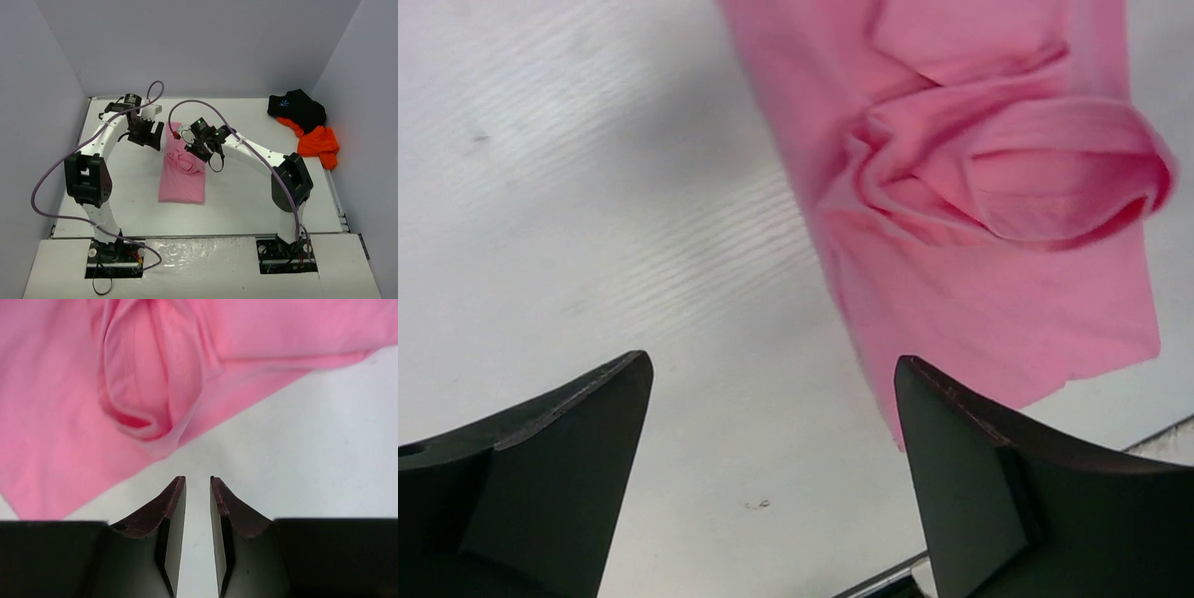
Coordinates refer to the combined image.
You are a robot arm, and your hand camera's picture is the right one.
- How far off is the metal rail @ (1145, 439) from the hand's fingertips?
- The metal rail @ (1145, 439) is 15.8 inches away.
